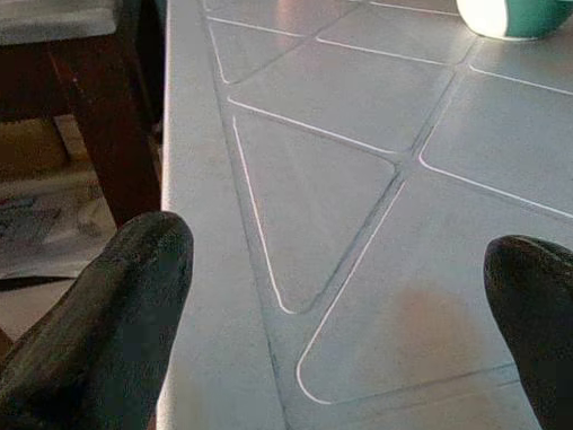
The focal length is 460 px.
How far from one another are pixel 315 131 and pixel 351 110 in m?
0.03

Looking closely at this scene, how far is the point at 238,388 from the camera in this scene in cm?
10.9

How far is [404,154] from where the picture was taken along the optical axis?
0.609 feet

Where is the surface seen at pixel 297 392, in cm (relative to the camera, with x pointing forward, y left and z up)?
(10.8, -0.3, -4.2)

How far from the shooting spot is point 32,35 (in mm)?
379

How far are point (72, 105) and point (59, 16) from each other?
8.1 cm

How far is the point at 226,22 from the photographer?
0.32m

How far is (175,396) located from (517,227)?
118mm

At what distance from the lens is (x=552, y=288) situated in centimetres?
7.6

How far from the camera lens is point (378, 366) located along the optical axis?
0.368 ft

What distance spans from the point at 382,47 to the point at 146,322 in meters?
0.25

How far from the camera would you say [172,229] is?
0.09m

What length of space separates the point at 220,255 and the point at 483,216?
90 mm

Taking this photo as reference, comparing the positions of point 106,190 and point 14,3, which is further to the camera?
point 106,190

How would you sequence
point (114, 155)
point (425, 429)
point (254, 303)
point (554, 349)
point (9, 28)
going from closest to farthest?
point (554, 349) < point (425, 429) < point (254, 303) < point (9, 28) < point (114, 155)

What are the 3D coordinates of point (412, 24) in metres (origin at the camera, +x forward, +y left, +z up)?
(0.315, -0.088, 0.134)

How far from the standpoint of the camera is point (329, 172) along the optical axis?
17.7cm

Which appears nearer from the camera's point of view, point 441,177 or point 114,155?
point 441,177

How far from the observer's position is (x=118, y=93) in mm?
429

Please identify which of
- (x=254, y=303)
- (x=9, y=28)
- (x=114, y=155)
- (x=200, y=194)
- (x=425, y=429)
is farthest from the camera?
(x=114, y=155)

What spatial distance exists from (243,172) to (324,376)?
93mm

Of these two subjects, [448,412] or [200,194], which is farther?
[200,194]

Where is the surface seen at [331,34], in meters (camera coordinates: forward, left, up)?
(0.298, -0.029, 0.119)
